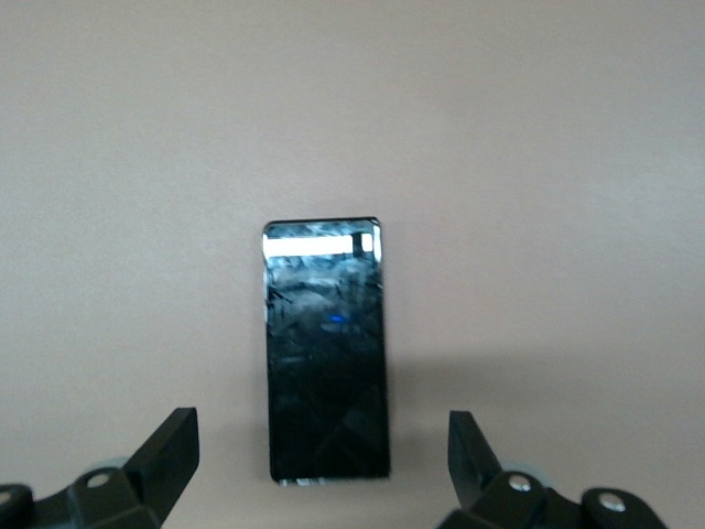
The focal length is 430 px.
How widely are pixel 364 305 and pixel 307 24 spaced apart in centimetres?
18.8

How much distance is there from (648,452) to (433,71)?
284mm

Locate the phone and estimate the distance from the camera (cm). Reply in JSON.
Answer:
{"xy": [327, 352], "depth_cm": 25.0}

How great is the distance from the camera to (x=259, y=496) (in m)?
0.257

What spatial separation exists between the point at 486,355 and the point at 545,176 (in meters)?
0.124

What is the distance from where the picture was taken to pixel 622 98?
0.942 ft

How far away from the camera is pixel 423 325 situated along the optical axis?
0.269m

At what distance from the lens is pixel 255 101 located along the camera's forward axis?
274 millimetres

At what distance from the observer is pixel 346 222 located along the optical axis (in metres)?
0.258

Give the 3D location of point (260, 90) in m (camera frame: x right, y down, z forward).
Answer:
(-0.061, -0.113, 0.274)

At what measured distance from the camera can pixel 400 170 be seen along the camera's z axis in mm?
275

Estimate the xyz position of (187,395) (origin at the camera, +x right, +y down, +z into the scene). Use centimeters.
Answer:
(-10.2, 7.9, 25.9)

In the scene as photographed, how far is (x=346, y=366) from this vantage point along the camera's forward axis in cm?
25.0

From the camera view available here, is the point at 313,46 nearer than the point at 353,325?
No

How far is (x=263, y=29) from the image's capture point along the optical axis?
0.277 meters

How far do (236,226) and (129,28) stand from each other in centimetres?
14.8

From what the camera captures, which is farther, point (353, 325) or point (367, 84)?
point (367, 84)
